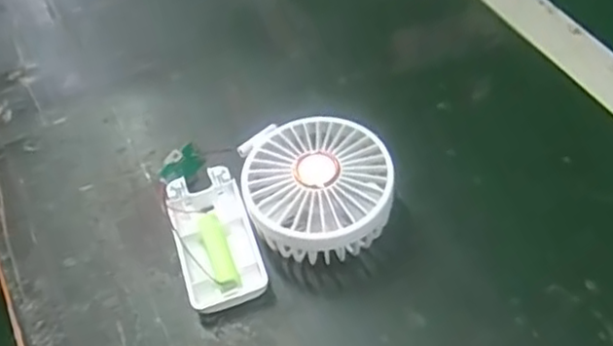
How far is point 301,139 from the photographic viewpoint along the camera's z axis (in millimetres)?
421

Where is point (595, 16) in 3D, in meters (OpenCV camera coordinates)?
(0.622, -0.337, 1.444)

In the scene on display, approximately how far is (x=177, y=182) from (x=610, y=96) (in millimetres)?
298

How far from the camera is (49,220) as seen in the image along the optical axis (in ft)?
1.446

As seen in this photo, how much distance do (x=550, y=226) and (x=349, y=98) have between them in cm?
16.1

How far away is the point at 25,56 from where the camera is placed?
536 mm

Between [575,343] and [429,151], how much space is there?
0.490ft

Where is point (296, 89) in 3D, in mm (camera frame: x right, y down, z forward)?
(-7, -60, 484)

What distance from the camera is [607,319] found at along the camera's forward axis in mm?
366

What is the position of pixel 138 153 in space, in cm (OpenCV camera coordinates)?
(-11.5, -1.3, 46.6)

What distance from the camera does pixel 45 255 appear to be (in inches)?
16.60

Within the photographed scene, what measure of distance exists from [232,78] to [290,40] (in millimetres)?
59

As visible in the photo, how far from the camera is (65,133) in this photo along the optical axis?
0.482 m

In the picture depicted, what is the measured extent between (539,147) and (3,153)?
0.366 meters

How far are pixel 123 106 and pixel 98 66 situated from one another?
5.8cm

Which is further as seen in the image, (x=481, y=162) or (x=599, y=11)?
(x=599, y=11)

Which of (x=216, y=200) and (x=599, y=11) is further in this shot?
(x=599, y=11)

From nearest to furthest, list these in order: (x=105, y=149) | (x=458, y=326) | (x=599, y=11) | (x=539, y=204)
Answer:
(x=458, y=326)
(x=539, y=204)
(x=105, y=149)
(x=599, y=11)

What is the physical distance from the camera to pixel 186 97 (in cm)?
49.4

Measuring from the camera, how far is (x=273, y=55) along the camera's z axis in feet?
1.694

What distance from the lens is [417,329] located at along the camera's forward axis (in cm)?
37.1

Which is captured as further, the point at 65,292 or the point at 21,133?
the point at 21,133

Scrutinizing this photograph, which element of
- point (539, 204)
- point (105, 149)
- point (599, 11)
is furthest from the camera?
point (599, 11)
